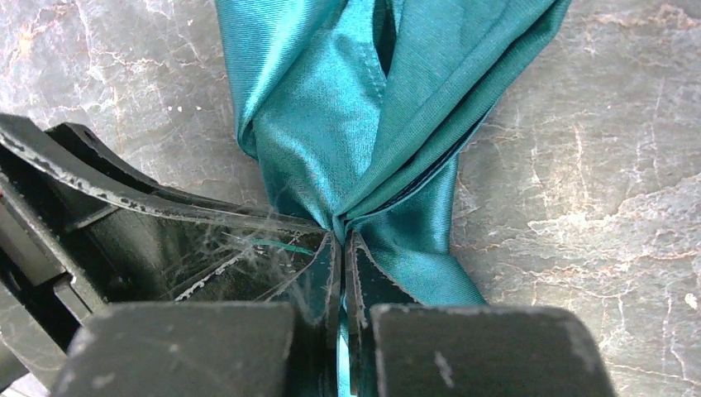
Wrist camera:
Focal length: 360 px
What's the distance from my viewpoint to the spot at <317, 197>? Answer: 16.8 centimetres
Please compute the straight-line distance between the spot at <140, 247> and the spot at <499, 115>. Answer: 14.2 centimetres
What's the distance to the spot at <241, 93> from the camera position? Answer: 17.0 centimetres
